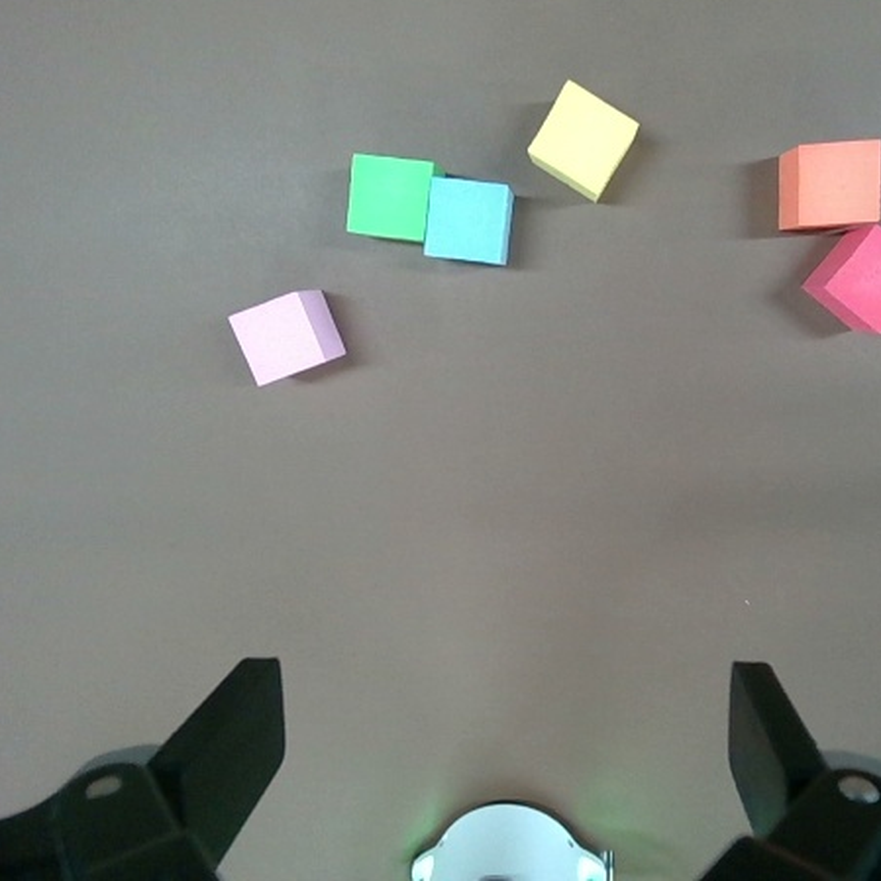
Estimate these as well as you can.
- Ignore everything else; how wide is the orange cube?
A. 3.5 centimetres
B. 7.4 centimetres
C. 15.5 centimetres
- B
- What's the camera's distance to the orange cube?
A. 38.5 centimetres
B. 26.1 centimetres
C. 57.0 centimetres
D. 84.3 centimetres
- C
